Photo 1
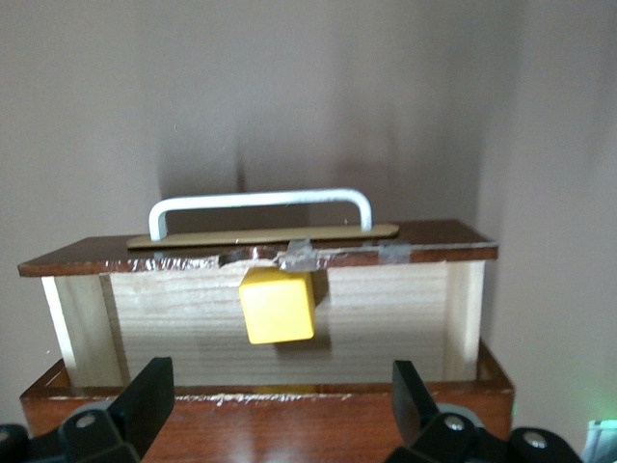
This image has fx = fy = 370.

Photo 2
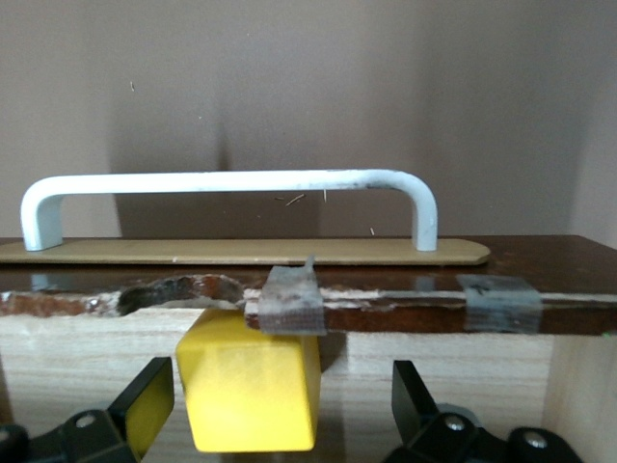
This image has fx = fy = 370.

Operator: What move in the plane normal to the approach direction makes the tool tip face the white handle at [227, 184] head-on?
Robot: left by 0.020 m and up by 0.080 m
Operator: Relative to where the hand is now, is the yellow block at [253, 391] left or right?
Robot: left
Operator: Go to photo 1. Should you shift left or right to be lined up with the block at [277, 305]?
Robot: left
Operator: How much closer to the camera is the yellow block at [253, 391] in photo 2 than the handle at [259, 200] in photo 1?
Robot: 0.131 m
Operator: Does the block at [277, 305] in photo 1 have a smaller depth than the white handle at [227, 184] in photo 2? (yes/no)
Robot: no
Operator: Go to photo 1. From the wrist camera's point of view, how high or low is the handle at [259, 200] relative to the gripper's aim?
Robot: up by 0.071 m
